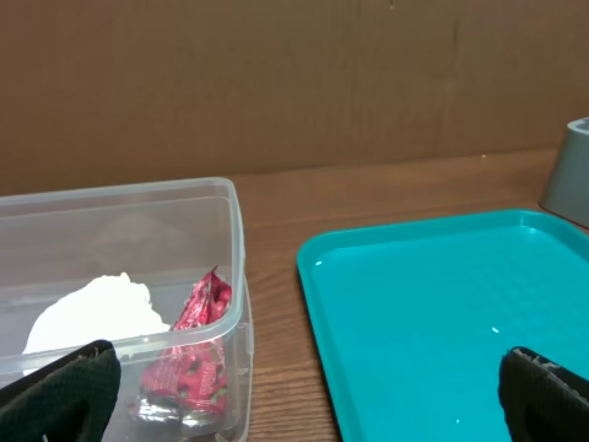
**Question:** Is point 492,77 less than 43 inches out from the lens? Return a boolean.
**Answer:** true

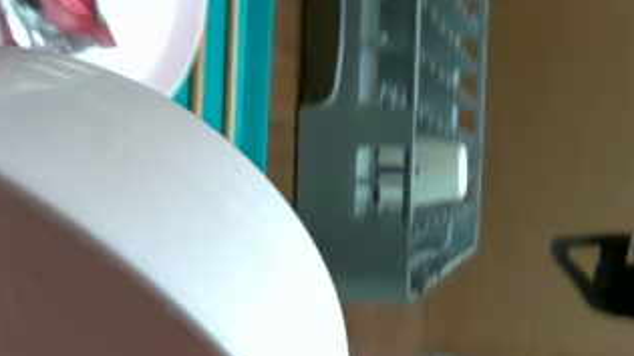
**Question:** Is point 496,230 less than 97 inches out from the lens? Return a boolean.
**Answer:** true

